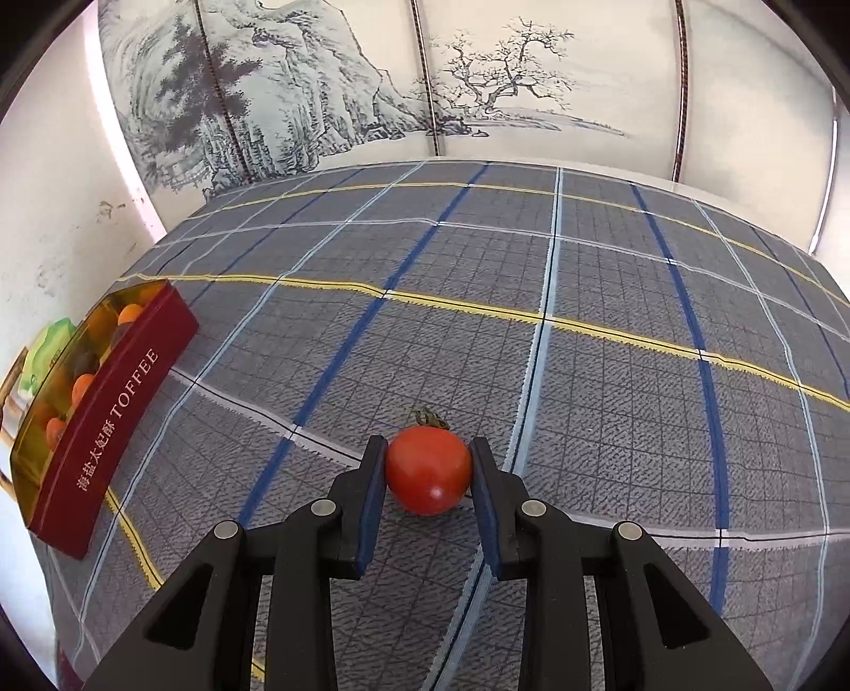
Prompt: For my lab report, what is the width of the round red tomato @ <428, 471>? Give it in mm. No need to be exact. Answer in JSON.
Response: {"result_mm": 31}

Prompt: What's the z-distance of the woven grey checked cloth @ <585, 372> from the camera? Give it in mm. No need to be exact. Answer in JSON.
Response: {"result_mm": 152}

Prompt: From the camera, how far is the round red tomato @ <428, 471>? Give it in mm. No need to be exact. Answer in JSON.
Response: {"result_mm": 101}

